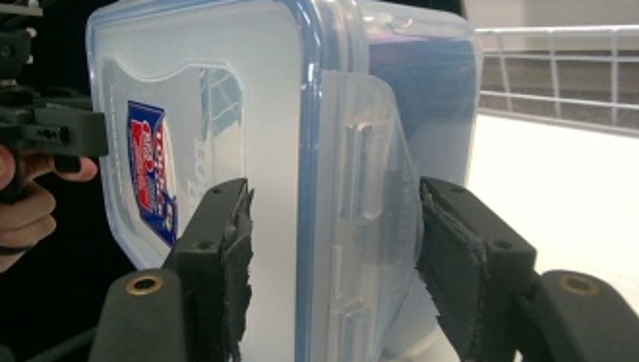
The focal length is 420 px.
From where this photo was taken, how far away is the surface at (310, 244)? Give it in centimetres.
8.9
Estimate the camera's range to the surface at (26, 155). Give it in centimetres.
25.1
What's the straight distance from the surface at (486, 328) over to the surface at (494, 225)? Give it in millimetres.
19
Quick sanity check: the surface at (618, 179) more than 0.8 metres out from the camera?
no
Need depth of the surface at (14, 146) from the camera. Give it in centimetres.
22.3
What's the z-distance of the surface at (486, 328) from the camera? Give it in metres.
0.075
